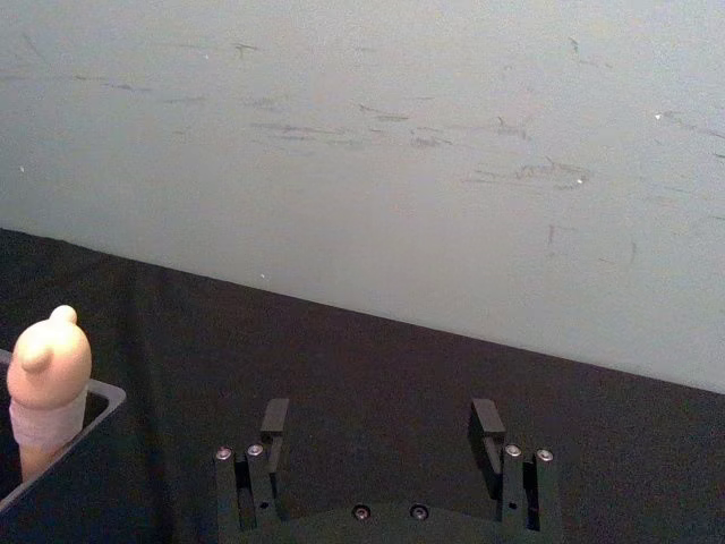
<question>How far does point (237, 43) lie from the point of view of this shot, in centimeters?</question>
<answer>The camera is 36 cm from point (237, 43).</answer>
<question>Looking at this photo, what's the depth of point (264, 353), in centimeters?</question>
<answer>Point (264, 353) sits about 36 cm away.</answer>
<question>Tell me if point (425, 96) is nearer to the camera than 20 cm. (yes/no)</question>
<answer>no</answer>
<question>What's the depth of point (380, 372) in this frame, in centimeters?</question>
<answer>Roughly 35 cm from the viewpoint.</answer>
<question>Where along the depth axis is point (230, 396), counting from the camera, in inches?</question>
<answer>The camera is 12 in from point (230, 396).</answer>
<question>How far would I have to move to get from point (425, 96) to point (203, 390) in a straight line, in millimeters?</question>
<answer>Looks like 272 mm.</answer>
